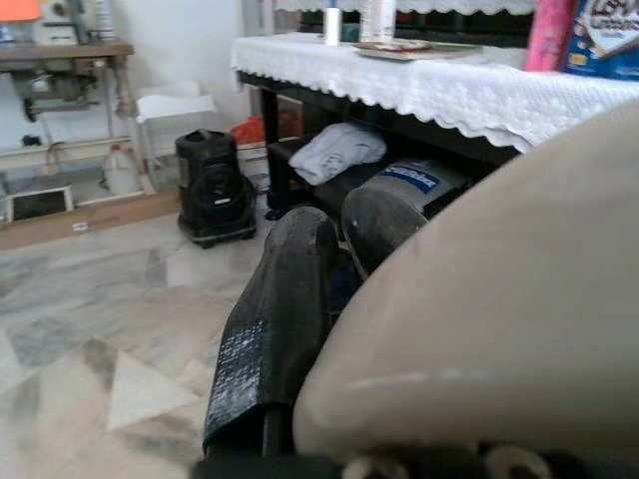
Q1. Give me the depth of pixel [452, 104]. Tell me briefly.
A1. Roughly 79.9 cm.

Q2. Work out whether pixel [606, 407] or pixel [312, 461] is the more distant one. Answer in a sentence.
A2. The farther one is pixel [312, 461].

Q3. Find the distance between pixel [411, 263] and the camera. Answer in a sentence.
A3. It's 8.9 cm away.

Q4. Judging by depth only, is pixel [562, 42] nearer to the viewer than pixel [198, 383]?
A4. yes

Q5. Depth of pixel [483, 317] from the viewer? Tell me briefly.
A5. 7.1 cm from the camera.

